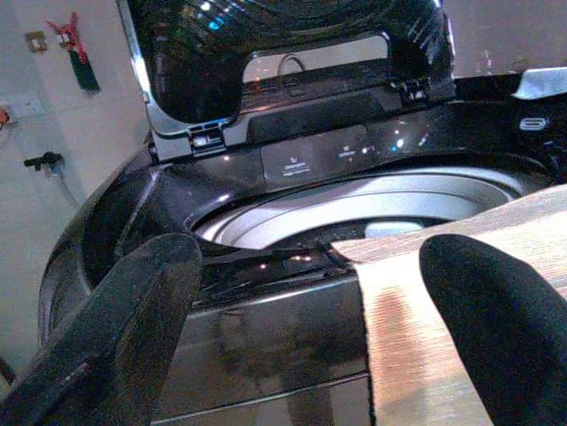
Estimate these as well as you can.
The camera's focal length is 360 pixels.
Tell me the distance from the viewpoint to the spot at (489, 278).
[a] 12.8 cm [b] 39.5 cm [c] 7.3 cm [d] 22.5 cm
[c] 7.3 cm
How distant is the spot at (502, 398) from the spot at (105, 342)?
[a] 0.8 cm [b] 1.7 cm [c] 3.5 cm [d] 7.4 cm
[d] 7.4 cm
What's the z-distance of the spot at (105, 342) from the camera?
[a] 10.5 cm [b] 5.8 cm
[b] 5.8 cm
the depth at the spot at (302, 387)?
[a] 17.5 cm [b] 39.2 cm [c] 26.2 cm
[a] 17.5 cm
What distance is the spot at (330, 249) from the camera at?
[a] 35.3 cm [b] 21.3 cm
[b] 21.3 cm
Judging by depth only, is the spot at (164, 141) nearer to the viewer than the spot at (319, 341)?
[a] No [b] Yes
[a] No
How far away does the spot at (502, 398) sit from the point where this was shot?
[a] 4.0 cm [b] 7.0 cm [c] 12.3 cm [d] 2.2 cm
[b] 7.0 cm
